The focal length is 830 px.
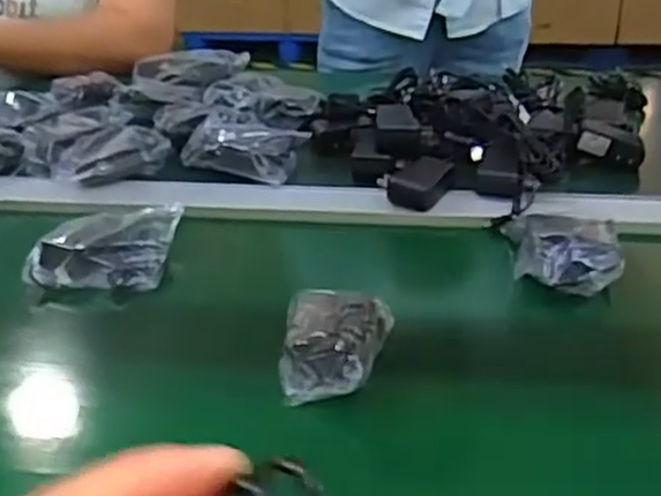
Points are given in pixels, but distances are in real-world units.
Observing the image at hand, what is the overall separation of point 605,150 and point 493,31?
453mm

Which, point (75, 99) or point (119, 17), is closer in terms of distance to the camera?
point (75, 99)

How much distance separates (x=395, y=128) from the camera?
0.873 metres

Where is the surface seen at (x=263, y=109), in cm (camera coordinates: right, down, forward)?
(-8.0, -16.6, 99.4)

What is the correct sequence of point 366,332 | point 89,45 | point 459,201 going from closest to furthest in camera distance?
1. point 366,332
2. point 459,201
3. point 89,45

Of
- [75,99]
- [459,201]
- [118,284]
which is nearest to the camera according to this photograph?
[118,284]

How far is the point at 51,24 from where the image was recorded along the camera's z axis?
117.4 cm

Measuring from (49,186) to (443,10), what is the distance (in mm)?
660

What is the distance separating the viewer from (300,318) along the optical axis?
621mm

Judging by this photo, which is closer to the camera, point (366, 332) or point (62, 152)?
point (366, 332)

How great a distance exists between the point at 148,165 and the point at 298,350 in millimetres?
376

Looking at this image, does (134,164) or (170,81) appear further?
(170,81)

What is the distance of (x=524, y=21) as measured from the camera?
1.293 m

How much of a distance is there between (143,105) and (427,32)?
46.6 centimetres

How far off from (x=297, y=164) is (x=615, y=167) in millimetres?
352

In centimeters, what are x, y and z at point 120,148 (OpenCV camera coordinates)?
(-22.5, -10.7, 88.7)

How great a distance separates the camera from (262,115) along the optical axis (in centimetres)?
99.4

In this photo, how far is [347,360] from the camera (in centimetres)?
56.8

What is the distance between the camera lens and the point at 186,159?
90.7 cm

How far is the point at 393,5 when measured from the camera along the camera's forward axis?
4.133 feet

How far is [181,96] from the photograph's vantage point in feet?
3.357

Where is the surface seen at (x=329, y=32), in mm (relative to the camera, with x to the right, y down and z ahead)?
(-2, -344, 1333)

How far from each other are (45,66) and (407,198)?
2.074 feet
